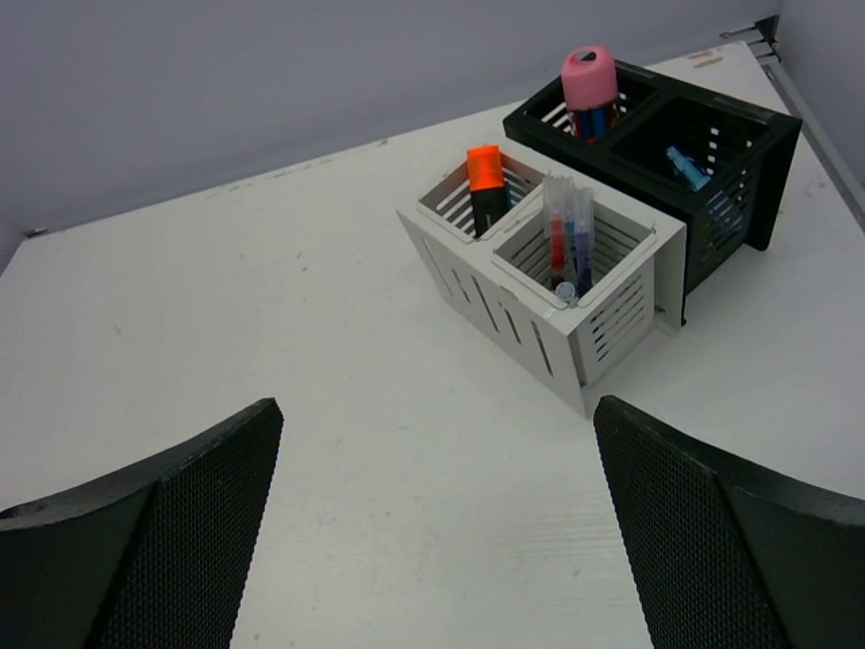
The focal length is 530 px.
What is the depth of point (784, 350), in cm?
40.1
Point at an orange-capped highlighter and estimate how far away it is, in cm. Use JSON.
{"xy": [488, 188], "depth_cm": 41.4}
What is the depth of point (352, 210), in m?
0.653
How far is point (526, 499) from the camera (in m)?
0.399
